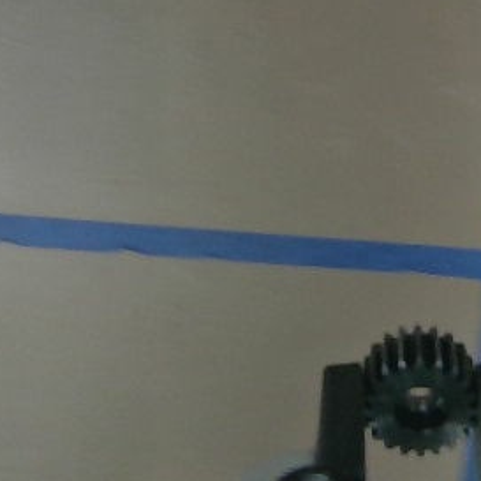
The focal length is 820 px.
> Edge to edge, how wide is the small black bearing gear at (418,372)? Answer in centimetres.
1.9 centimetres
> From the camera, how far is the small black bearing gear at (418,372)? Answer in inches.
5.7 inches
